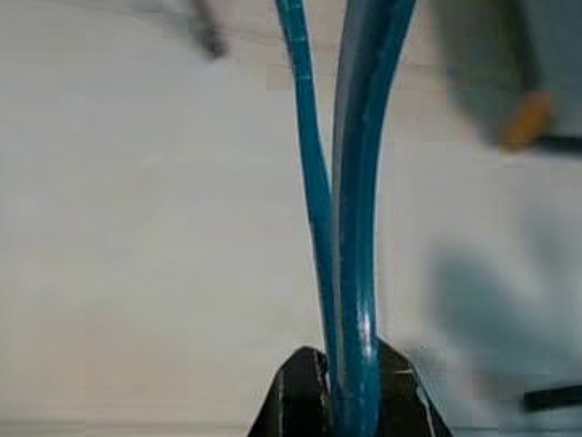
what depth is the spot at pixel (308, 366) at
=> I'd say 8.8 centimetres.
Tell me how far into the scene the spot at pixel (502, 315) sits, measured from the camera.
=> About 89.2 centimetres from the camera.
What distance separates the spot at pixel (540, 118) from the camera?
=> I'd say 92.1 centimetres.
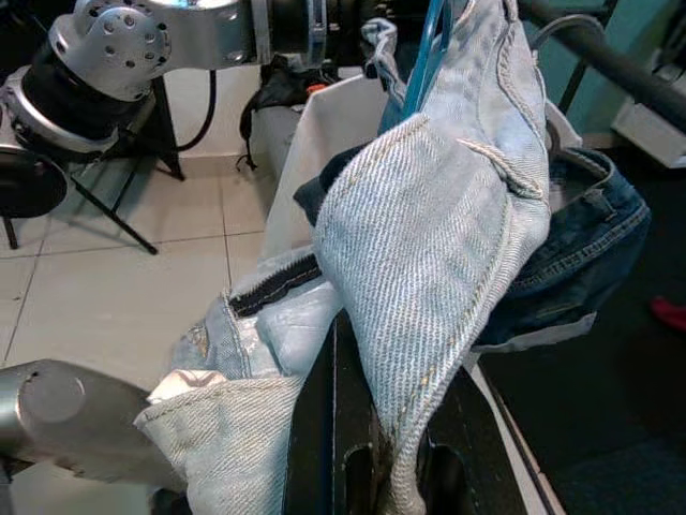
what depth is the spot at pixel (46, 369) at
=> I'd say 40.7 centimetres.
Tell me how far into the scene the spot at pixel (298, 168) sits, measured from the camera.
=> About 54.3 centimetres from the camera.
What distance separates the spot at pixel (549, 471) from the camera?
=> I'd say 93.7 centimetres.
